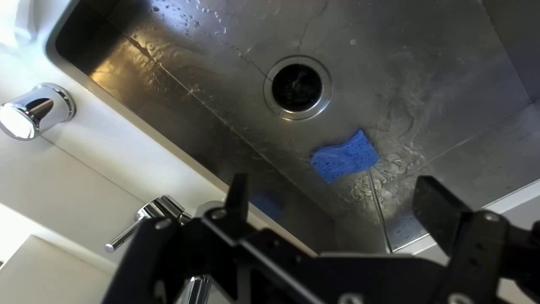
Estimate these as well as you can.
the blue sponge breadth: 0.062 meters.
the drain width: 0.114 meters.
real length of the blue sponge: 0.115 meters.
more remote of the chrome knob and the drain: The drain.
